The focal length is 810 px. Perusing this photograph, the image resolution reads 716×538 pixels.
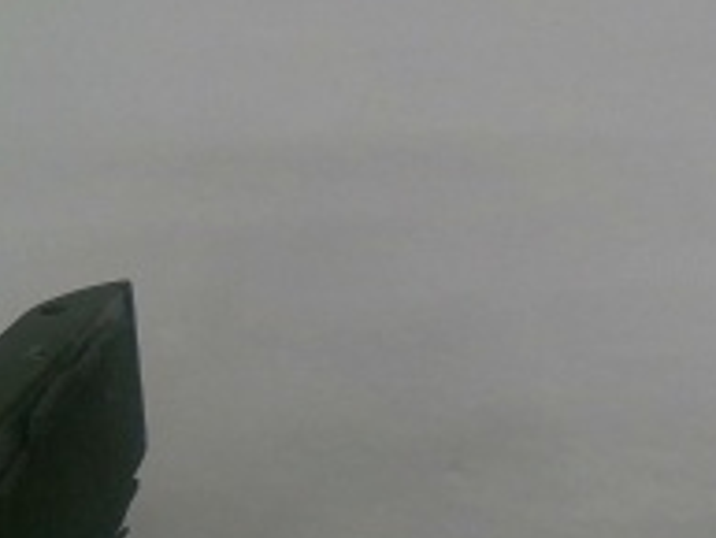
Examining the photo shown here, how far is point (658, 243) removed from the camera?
16.0 centimetres

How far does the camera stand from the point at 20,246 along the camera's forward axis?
14.7 cm

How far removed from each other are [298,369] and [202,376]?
0.054 feet

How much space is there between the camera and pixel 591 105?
182 millimetres

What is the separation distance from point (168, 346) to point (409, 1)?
10.7 cm

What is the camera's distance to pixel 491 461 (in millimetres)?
130

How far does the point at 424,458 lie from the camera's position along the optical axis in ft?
0.427

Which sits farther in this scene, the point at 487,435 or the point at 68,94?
the point at 68,94

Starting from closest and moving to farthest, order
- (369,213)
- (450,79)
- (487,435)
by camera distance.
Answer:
(487,435), (369,213), (450,79)

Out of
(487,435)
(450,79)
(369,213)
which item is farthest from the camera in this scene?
(450,79)

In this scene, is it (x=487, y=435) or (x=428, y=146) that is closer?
(x=487, y=435)

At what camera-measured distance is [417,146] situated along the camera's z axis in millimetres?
170

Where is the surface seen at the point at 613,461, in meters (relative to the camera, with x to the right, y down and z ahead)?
(0.043, 0.032, 0.132)

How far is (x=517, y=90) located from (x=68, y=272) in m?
0.104

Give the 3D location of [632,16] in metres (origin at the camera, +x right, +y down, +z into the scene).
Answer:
(0.068, -0.062, 0.201)

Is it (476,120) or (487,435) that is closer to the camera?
(487,435)

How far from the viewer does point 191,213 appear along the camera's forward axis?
155mm

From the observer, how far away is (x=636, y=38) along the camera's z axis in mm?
197

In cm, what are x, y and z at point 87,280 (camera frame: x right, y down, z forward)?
(-4.8, 0.2, 14.4)

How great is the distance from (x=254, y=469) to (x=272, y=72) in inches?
3.59

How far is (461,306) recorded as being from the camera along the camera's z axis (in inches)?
5.81

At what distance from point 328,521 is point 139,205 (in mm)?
71
